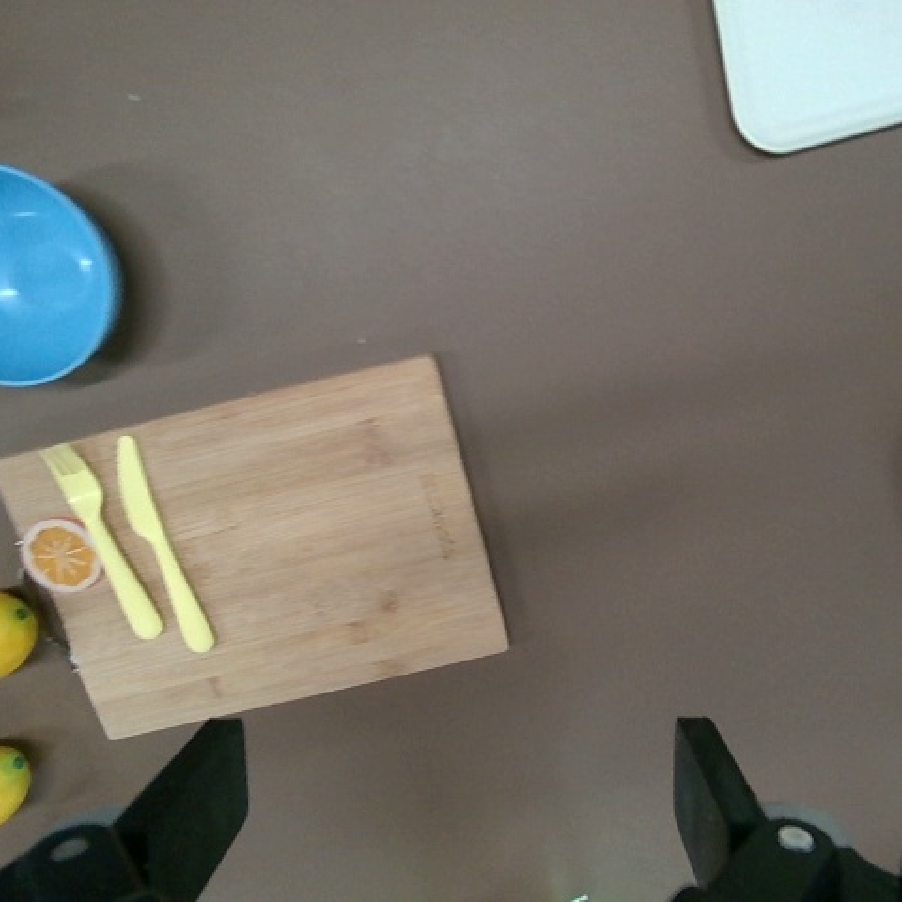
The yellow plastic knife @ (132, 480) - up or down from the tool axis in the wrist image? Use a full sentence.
To aim directly at the yellow plastic knife @ (132, 480), the end effector must shift, in its own camera frame, up.

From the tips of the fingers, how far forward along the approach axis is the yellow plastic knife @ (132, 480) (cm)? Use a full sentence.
Ignoring sideways offset, the yellow plastic knife @ (132, 480) is ahead of the fingertips along the gripper's pointing direction by 36 centimeters.

